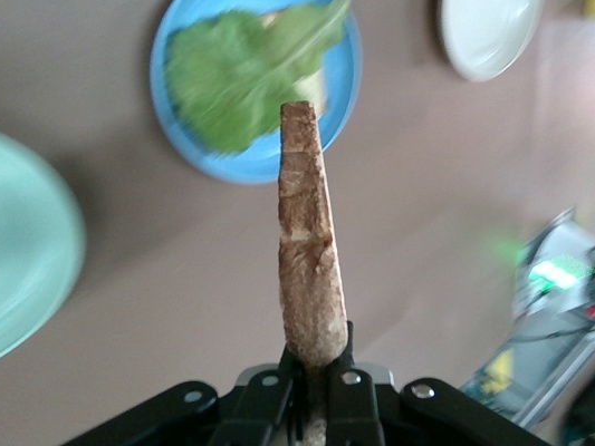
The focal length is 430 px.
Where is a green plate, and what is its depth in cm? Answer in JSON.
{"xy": [37, 233], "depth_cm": 32.8}
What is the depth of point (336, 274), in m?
0.135
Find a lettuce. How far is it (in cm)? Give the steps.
Pixel: (236, 67)
Opposite edges: (254, 14), (271, 132)
Apparent size = √((271 - 254)² + (132 - 14)²) = 119 px
True size ≈ 10.2 cm
Depth = focal length × true size / apparent size = 430 × 10.2 / 119 = 36.9 cm
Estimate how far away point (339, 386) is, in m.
0.114
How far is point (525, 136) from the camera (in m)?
0.760
